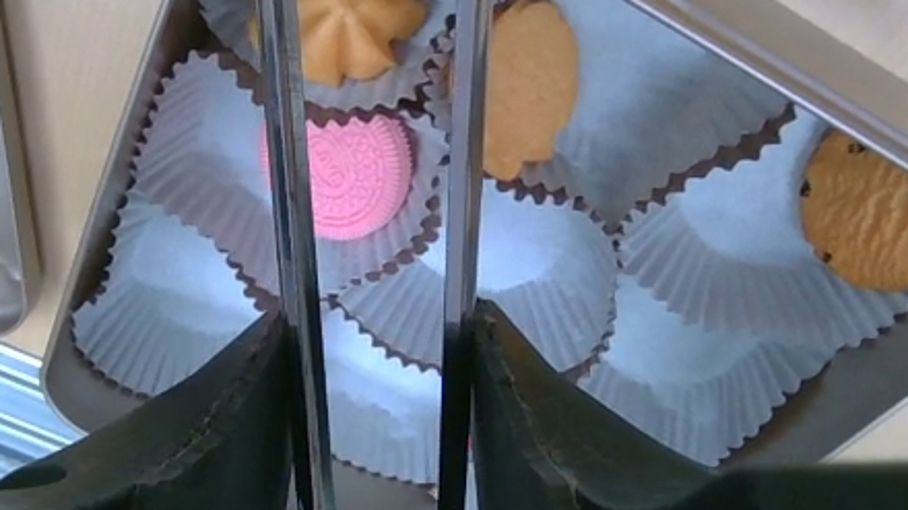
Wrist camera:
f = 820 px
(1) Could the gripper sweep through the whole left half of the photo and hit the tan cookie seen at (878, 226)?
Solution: no
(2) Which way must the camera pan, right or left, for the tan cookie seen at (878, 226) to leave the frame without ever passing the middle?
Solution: left
